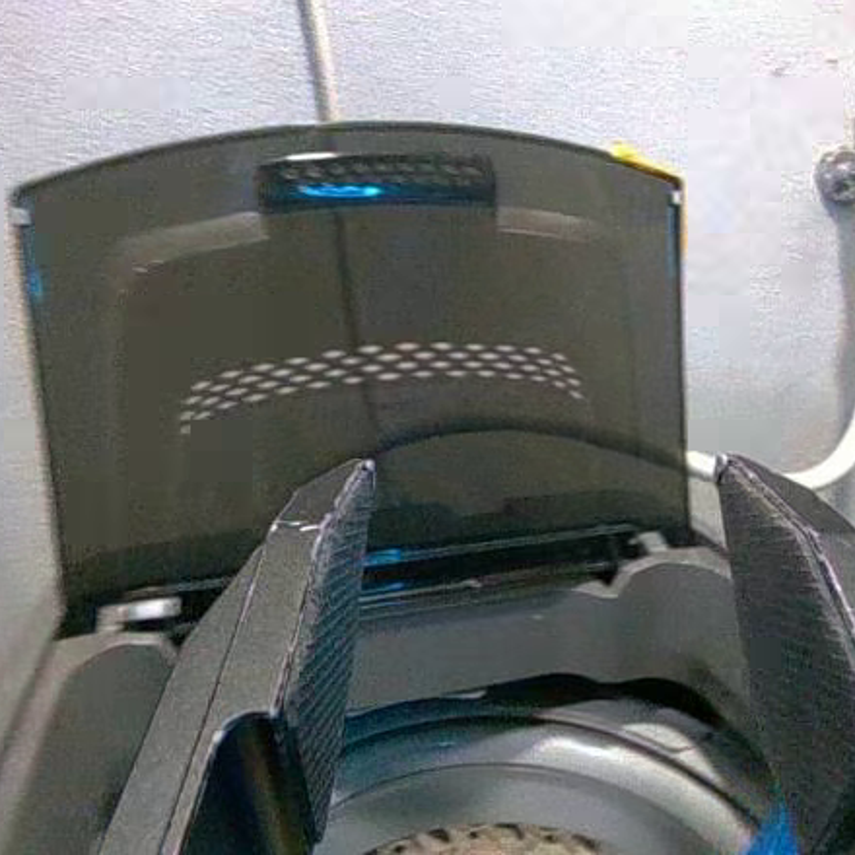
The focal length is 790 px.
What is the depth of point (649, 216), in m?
0.55
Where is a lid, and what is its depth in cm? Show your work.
Position in the image: (537, 360)
Endpoints: (41, 380), (679, 308)
Size in the image = sqrt((679 - 41)^2 + (380 - 308)^2) = 642 px
Real size ≈ 42.1 cm
Depth = focal length * real size / size in the image = 790 * 42.1 / 642 = 51.8 cm
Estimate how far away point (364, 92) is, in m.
0.63
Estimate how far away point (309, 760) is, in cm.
7.7
